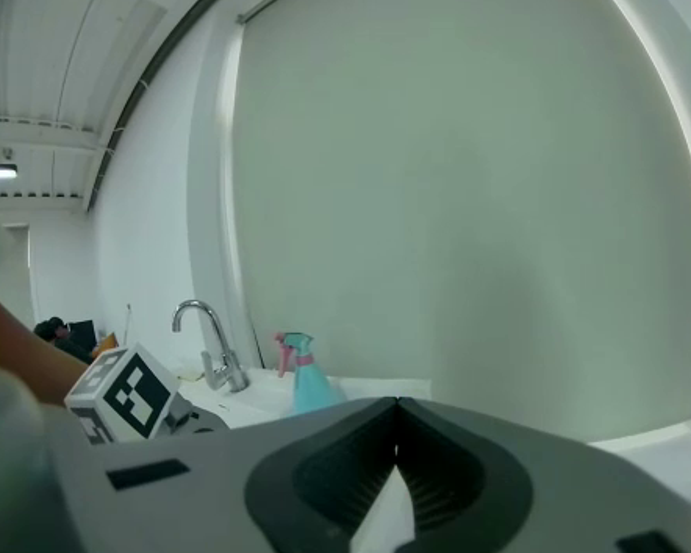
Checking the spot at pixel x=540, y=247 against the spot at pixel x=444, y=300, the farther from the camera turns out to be the spot at pixel x=444, y=300.
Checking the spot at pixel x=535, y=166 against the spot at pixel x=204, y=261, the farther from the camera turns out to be the spot at pixel x=204, y=261.
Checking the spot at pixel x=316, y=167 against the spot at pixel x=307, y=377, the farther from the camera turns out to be the spot at pixel x=316, y=167.
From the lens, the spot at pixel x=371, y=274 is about 646 millimeters away.
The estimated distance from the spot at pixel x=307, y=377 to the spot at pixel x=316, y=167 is 596 millimeters.
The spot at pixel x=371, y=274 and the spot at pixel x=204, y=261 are 615 millimeters apart.
